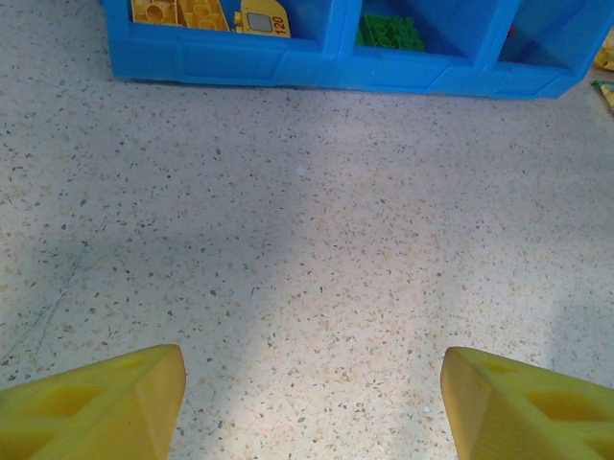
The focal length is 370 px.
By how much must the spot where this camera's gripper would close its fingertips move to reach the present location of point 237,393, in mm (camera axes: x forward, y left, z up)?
(122, 41, -61)

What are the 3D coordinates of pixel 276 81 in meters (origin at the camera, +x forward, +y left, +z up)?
(0.286, 0.023, 0.113)

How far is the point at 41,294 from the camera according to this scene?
0.658ft

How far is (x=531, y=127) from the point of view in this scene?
430 mm

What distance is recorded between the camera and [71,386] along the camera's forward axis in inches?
2.74

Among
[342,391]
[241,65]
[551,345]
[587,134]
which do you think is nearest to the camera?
[342,391]

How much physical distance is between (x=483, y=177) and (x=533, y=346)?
0.524 feet

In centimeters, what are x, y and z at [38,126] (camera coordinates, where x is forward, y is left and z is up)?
(23.6, 17.1, 6.6)

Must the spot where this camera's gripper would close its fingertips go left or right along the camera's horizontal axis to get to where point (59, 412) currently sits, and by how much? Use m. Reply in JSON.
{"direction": "left", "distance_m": 0.048}

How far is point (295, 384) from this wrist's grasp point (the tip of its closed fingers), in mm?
148

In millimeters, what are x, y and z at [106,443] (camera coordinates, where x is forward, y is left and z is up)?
(61, 33, -35)

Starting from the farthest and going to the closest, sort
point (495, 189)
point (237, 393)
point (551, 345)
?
point (495, 189)
point (551, 345)
point (237, 393)

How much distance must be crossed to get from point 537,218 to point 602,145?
0.671 ft

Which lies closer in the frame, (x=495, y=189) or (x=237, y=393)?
(x=237, y=393)

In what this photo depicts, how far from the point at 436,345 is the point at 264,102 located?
233 millimetres

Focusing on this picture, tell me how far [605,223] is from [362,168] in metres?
0.30

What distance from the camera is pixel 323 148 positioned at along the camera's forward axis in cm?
31.0

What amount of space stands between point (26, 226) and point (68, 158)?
0.05m

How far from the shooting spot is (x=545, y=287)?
33.5cm

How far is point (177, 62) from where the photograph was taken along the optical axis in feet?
0.80

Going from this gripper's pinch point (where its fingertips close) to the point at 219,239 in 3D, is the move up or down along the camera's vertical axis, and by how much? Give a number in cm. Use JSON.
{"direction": "up", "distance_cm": 2.8}

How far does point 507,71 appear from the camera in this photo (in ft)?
1.17

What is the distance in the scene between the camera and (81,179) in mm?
232

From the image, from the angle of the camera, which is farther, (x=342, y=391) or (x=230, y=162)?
(x=230, y=162)

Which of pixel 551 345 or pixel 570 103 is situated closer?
pixel 551 345

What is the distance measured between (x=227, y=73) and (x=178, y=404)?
23.3 cm

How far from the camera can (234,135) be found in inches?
11.19
